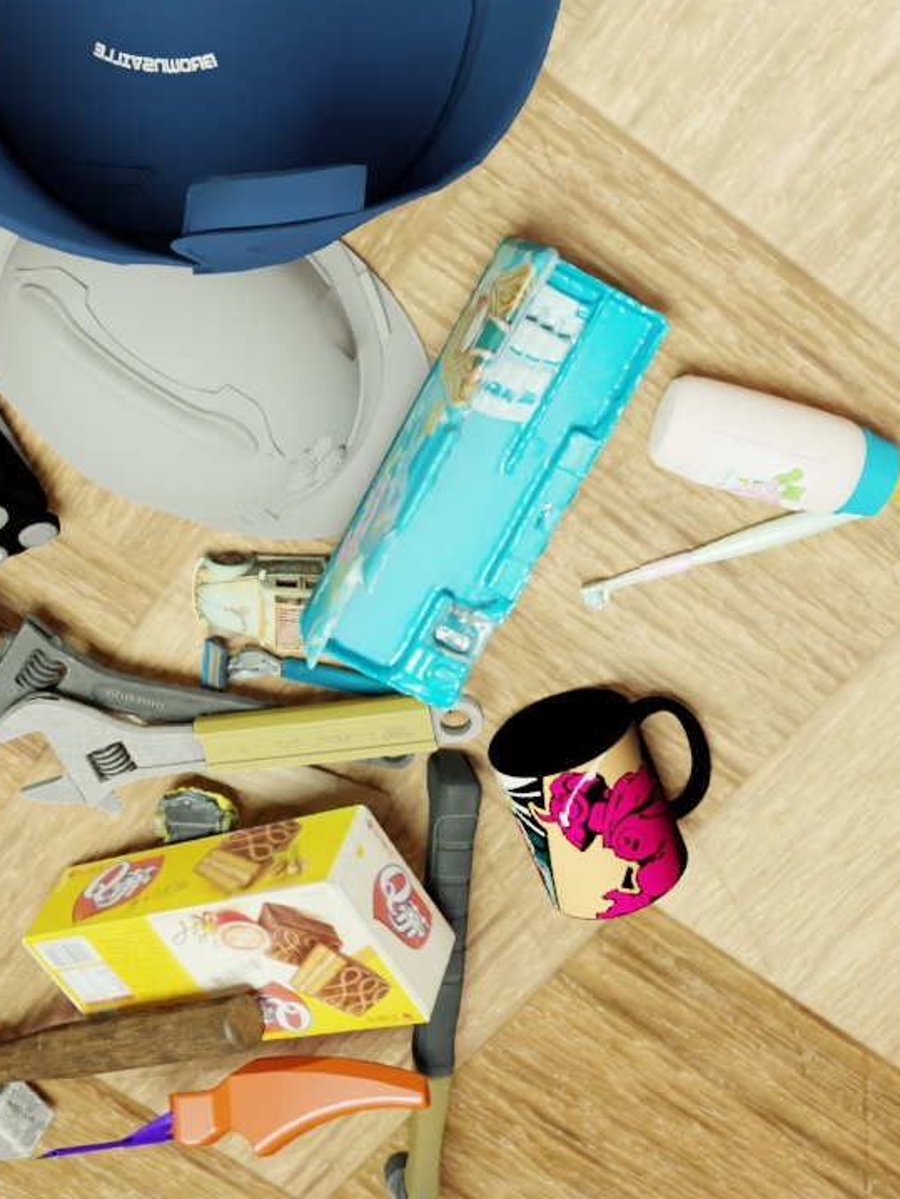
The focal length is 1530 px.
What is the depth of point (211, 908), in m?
0.843
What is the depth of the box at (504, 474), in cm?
73.1
